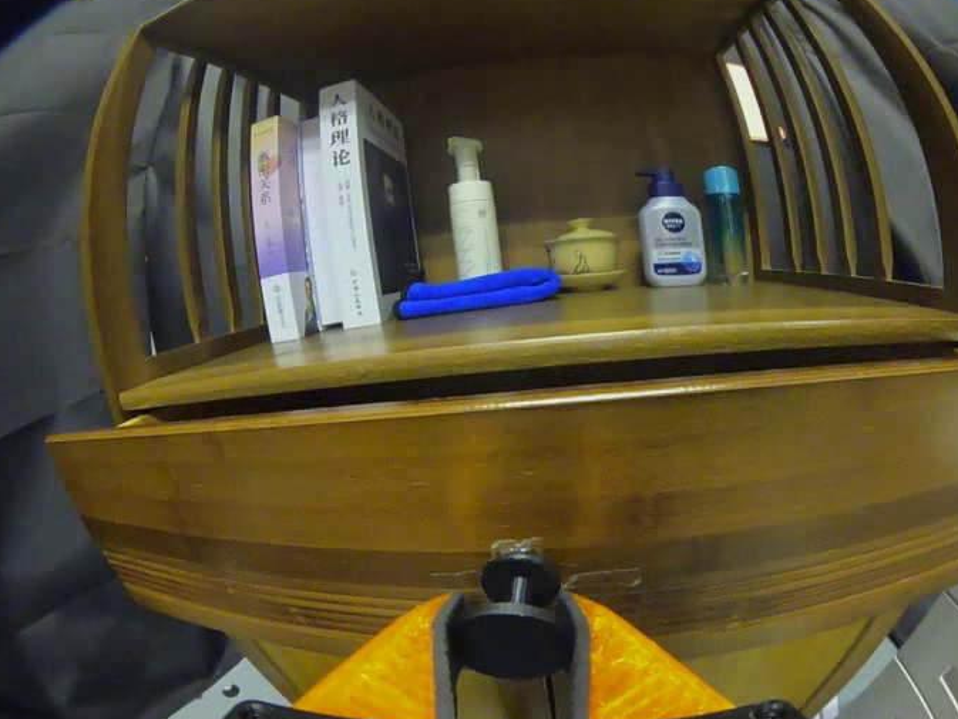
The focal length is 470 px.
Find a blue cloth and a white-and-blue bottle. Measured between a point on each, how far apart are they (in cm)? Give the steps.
Blue cloth: pixel (525, 284), depth ≈ 36.1 cm
White-and-blue bottle: pixel (671, 231), depth ≈ 39.1 cm
Offset in the image plane ≈ 15.8 cm
Depth offset = 39.1 − 36.1 = 3.0 cm
Total distance = √(offset in the image plane² + depth offset²) = √(15.8² + 3.0²) = 16.1 cm
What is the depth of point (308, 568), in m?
0.169
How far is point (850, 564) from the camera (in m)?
0.147
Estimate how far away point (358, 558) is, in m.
0.164
